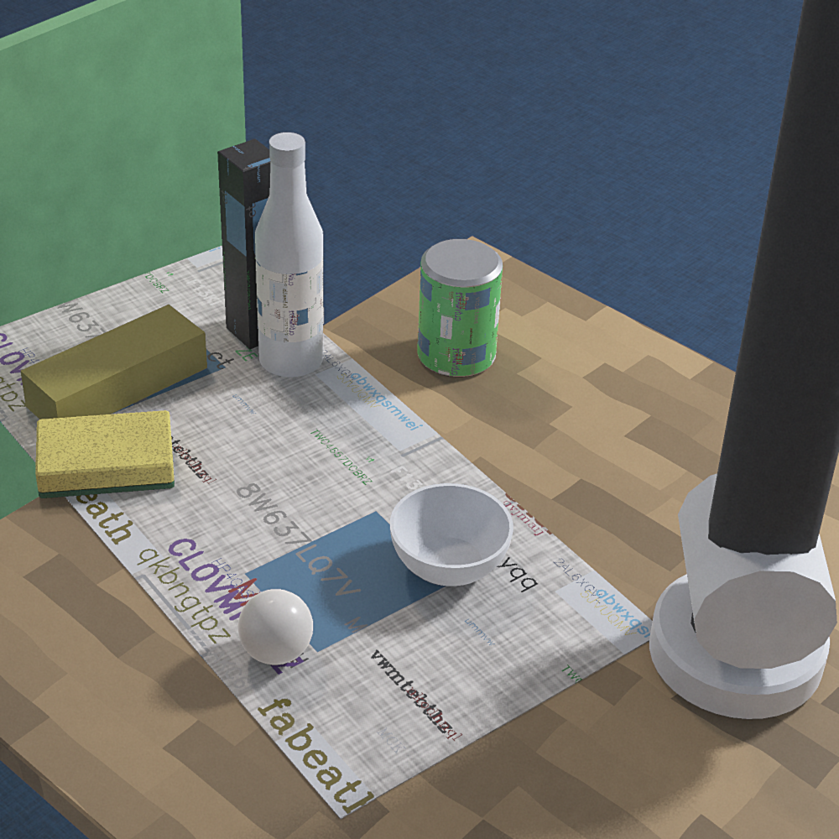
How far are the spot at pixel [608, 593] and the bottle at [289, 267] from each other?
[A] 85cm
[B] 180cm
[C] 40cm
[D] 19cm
[C]
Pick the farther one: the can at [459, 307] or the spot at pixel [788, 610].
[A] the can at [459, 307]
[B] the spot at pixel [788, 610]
[A]
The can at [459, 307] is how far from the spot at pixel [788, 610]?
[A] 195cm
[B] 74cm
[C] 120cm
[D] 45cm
[D]
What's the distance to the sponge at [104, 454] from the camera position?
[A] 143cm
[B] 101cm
[A]
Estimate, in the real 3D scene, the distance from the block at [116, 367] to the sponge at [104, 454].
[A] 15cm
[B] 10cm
[B]
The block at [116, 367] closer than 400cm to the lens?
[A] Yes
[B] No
[A]
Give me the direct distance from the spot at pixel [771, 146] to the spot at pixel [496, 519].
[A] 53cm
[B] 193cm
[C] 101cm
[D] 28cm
[B]
